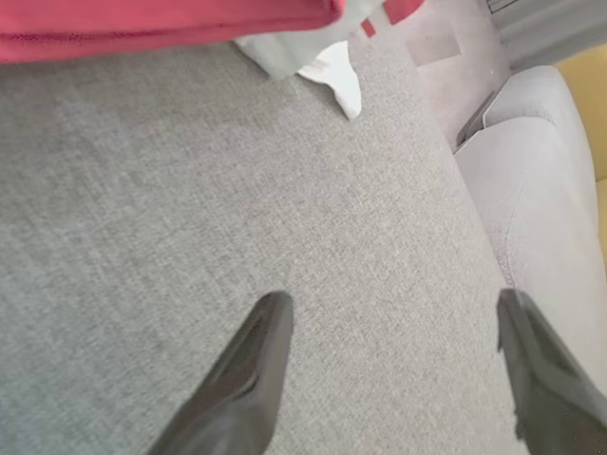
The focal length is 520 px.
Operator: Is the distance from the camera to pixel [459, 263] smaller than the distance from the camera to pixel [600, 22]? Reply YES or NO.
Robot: YES
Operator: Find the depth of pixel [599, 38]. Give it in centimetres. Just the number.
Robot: 302.6
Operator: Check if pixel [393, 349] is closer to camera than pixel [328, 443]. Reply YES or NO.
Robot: NO
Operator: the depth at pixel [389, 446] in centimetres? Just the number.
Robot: 18.8
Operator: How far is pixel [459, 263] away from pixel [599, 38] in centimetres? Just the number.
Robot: 344.6
